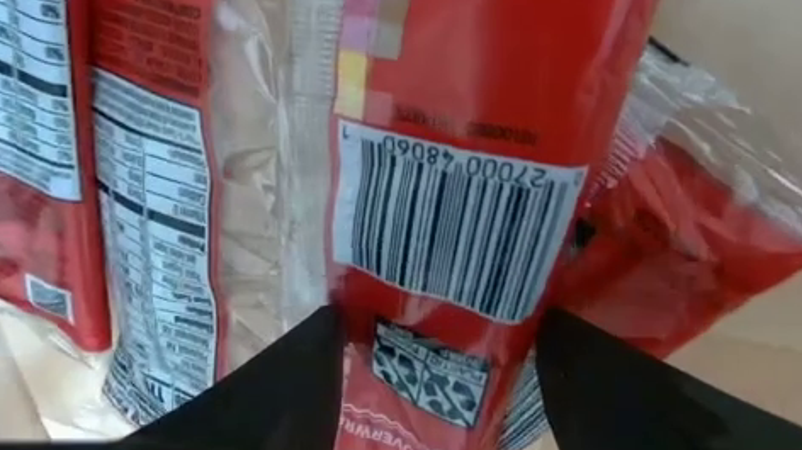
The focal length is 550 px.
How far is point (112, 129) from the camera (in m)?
0.105
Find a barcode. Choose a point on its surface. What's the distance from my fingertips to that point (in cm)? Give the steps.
Where the fingertips would meet: at (444, 327), depth ~ 10.9 cm
Barcode: at (452, 216), depth ~ 8.5 cm
Forward = object depth - fingertip depth = 8.5 - 10.9 = -2.4 cm
Right of the fingertips ~ -0.1 cm
Down from the fingertips ~ -2.1 cm
Distance = sqrt(forward**2 + right**2 + down**2) = sqrt((-2.4)**2 + (-0.1)**2 + (-2.1)**2) = 3.2 cm
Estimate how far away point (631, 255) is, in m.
0.096
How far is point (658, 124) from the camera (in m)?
0.088
